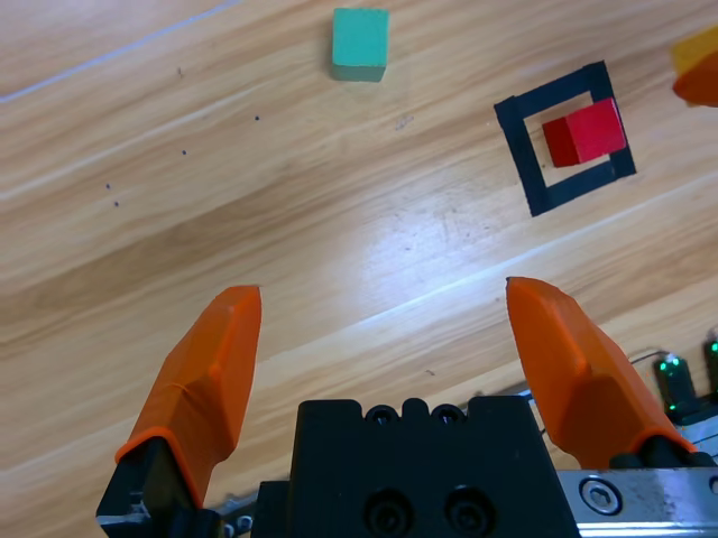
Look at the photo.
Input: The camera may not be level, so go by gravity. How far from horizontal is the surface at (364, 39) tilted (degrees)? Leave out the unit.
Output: 1
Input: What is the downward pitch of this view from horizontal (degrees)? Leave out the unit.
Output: 81
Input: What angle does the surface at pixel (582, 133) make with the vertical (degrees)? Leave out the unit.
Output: 89
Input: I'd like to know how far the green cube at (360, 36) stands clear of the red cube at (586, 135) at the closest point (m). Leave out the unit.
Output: 0.141
